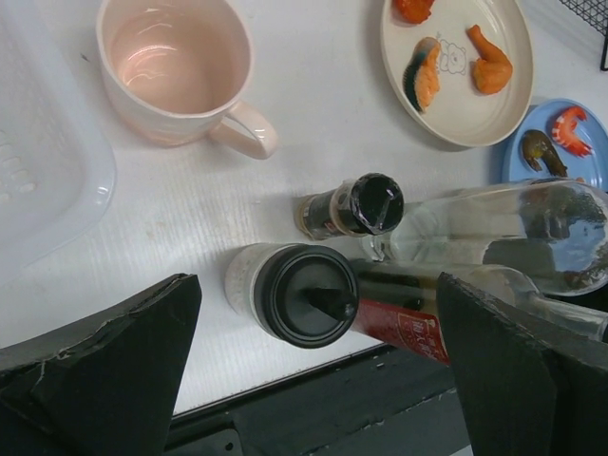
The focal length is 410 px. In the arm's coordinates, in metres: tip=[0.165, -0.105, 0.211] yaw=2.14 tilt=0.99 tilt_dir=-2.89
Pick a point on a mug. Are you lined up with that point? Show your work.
Mug: at (176, 47)
Where the gripper would land if lowered vertically: (212, 263)
Gap right in the picture ≈ -0.034 m
Gap up in the picture ≈ 0.163 m
Picture right, in the arm's axes = (cos(yaw), sin(yaw)) = (cos(2.14), sin(2.14)) = (-0.539, 0.842)
Picture up, in the arm's axes = (-sin(yaw), cos(yaw)) = (-0.842, -0.539)
Move = gap right × picture right + gap up × picture up = -0.034 × (-0.539, 0.842) + 0.163 × (-0.842, -0.539) = (-0.119, -0.116) m
Goal = tip + move = (0.165, -0.105) + (-0.119, -0.116) = (0.046, -0.221) m
Length of the move = √((-0.119)² + (-0.116)²) = 0.166 m
Lined up (within 0.02 m)? 0.166 ≥ 0.02, so no
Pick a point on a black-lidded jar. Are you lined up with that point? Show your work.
Black-lidded jar: at (290, 280)
Where the gripper would land if lowered vertically: (212, 263)
Gap right in the picture ≈ 0.023 m
Gap up in the picture ≈ -0.005 m
Picture right, in the arm's axes = (cos(yaw), sin(yaw)) = (cos(2.14), sin(2.14)) = (-0.539, 0.842)
Picture up, in the arm's axes = (-sin(yaw), cos(yaw)) = (-0.842, -0.539)
Move = gap right × picture right + gap up × picture up = 0.023 × (-0.539, 0.842) + (-0.005) × (-0.842, -0.539) = (-0.008, 0.022) m
Goal = tip + move = (0.165, -0.105) + (-0.008, 0.022) = (0.157, -0.083) m
Length of the move = √((-0.008)² + 0.022²) = 0.023 m
Lined up (within 0.02 m)? 0.023 ≥ 0.02, so no
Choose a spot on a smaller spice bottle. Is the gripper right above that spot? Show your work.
Smaller spice bottle: at (357, 211)
Where the gripper would land if lowered vertically: (212, 263)
Gap right in the picture ≈ 0.070 m
Gap up in the picture ≈ 0.036 m
Picture right, in the arm's axes = (cos(yaw), sin(yaw)) = (cos(2.14), sin(2.14)) = (-0.539, 0.842)
Picture up, in the arm's axes = (-sin(yaw), cos(yaw)) = (-0.842, -0.539)
Move = gap right × picture right + gap up × picture up = 0.070 × (-0.539, 0.842) + 0.036 × (-0.842, -0.539) = (-0.068, 0.040) m
Goal = tip + move = (0.165, -0.105) + (-0.068, 0.040) = (0.097, -0.065) m
Length of the move = √((-0.068)² + 0.040²) = 0.079 m
Lined up (within 0.02 m)? 0.079 ≥ 0.02, so no
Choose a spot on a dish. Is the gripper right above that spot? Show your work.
Dish: at (472, 119)
Where the gripper would land if lowered vertically: (212, 263)
Gap right in the picture ≈ 0.270 m
Gap up in the picture ≈ 0.153 m
Picture right, in the arm's axes = (cos(yaw), sin(yaw)) = (cos(2.14), sin(2.14)) = (-0.539, 0.842)
Picture up, in the arm's axes = (-sin(yaw), cos(yaw)) = (-0.842, -0.539)
Move = gap right × picture right + gap up × picture up = 0.270 × (-0.539, 0.842) + 0.153 × (-0.842, -0.539) = (-0.274, 0.145) m
Goal = tip + move = (0.165, -0.105) + (-0.274, 0.145) = (-0.109, 0.040) m
Length of the move = √((-0.274)² + 0.145²) = 0.310 m
Lined up (within 0.02 m)? 0.310 ≥ 0.02, so no
